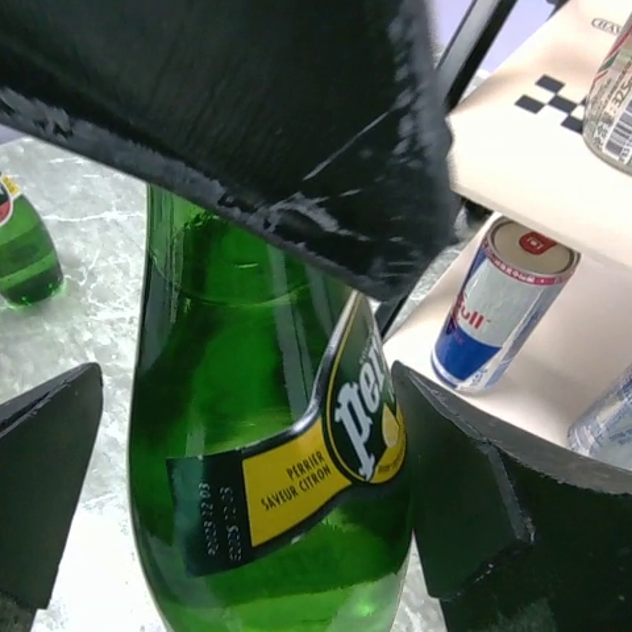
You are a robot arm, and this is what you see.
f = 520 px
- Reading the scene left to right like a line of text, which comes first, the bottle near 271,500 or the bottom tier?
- the bottle
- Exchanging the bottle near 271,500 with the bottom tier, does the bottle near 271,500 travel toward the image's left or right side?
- right
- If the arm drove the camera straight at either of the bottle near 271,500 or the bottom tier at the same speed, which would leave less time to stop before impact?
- the bottle
